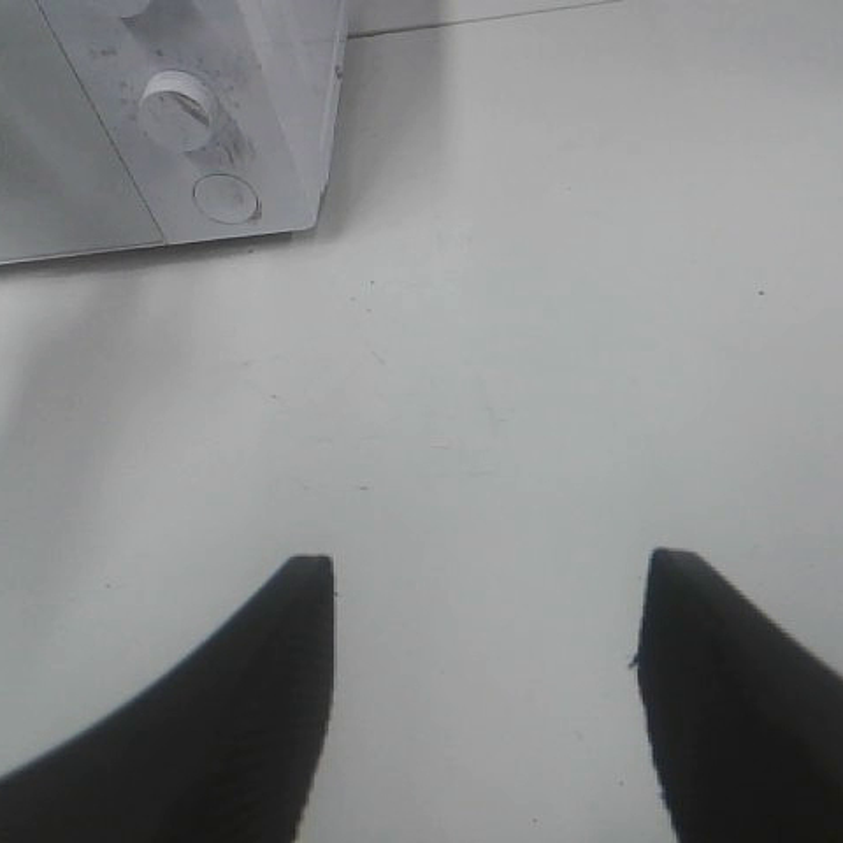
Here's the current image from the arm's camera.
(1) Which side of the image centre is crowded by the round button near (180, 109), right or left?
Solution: left
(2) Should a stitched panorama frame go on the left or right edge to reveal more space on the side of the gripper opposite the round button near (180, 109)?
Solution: right
